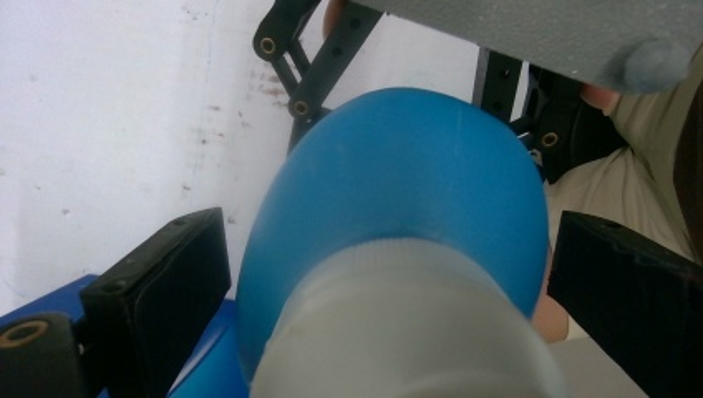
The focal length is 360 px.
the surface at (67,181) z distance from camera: 33.4 cm.
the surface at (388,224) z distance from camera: 8.6 cm.
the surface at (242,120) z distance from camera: 32.6 cm.
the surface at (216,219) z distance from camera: 9.3 cm.
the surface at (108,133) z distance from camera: 32.7 cm.
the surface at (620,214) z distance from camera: 46.0 cm.
